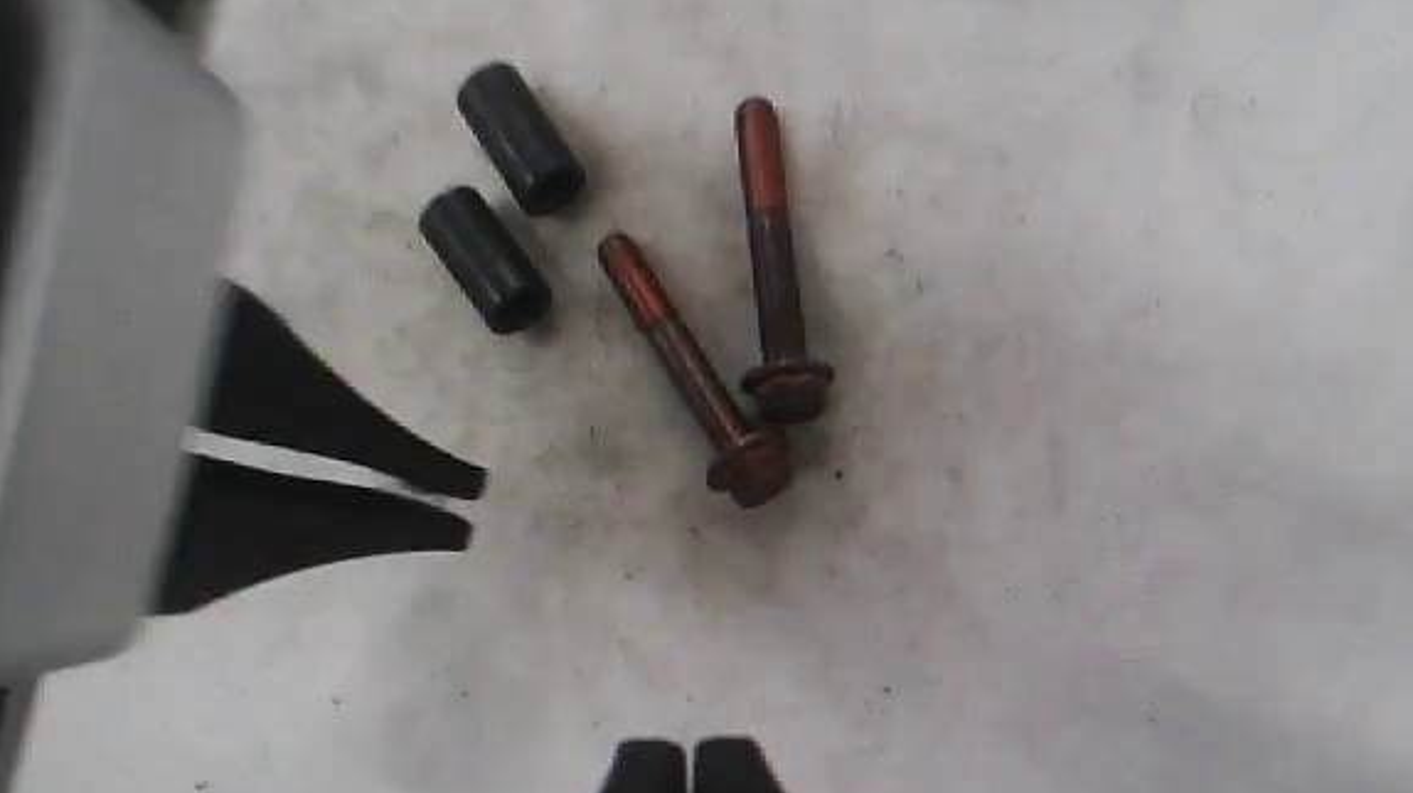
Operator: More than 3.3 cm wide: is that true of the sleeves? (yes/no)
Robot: No
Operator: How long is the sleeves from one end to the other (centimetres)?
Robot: 3.8 cm
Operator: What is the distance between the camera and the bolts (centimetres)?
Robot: 27.3 cm
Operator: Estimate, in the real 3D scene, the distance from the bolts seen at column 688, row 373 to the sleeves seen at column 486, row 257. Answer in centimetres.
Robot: 5.8 cm
